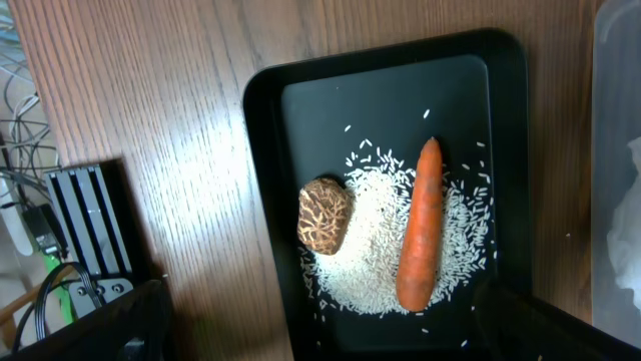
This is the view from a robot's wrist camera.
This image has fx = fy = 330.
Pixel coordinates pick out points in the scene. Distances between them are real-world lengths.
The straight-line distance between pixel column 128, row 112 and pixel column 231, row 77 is 10 centimeters.
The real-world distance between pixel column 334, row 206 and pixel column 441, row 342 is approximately 17 centimeters.
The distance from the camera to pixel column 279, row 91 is 26 centimeters.
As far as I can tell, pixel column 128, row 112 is 28 centimeters from the camera.
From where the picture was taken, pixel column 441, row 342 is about 29 centimeters away.
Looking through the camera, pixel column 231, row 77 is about 26 centimeters away.
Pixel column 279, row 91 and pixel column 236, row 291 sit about 19 centimeters from each other.
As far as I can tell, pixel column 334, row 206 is 26 centimeters from the camera.
